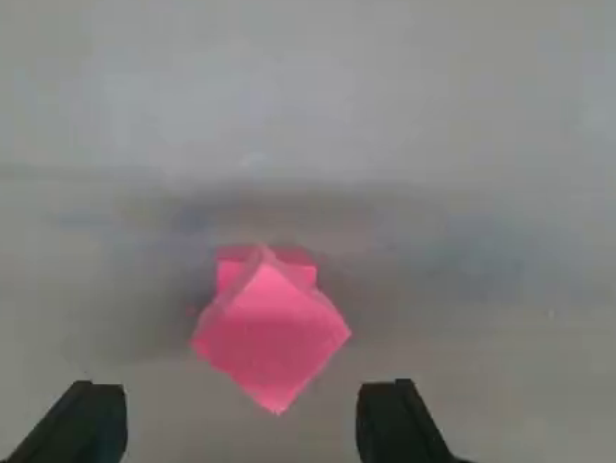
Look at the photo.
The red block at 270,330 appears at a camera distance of 28 cm.
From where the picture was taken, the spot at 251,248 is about 40 cm away.
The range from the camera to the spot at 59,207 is 38 cm.
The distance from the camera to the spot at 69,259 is 39 cm.
